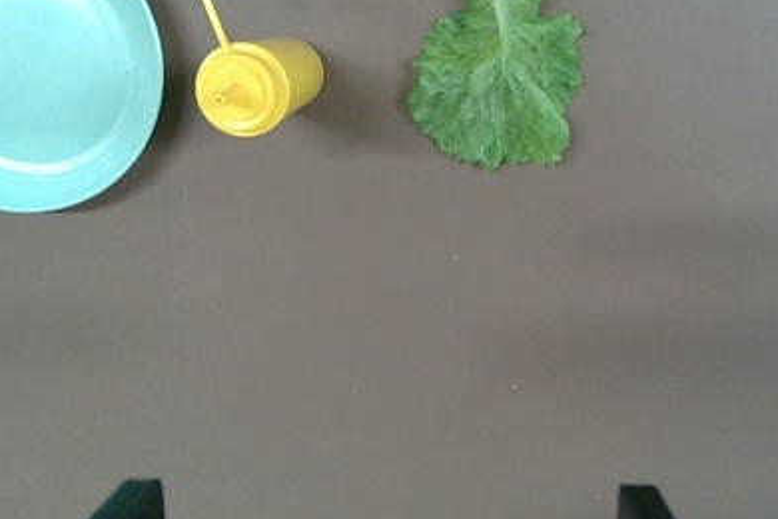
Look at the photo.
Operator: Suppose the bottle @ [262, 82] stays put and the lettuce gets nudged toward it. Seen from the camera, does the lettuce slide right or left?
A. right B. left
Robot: B.
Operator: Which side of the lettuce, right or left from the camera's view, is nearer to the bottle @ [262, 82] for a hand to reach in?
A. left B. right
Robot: A.
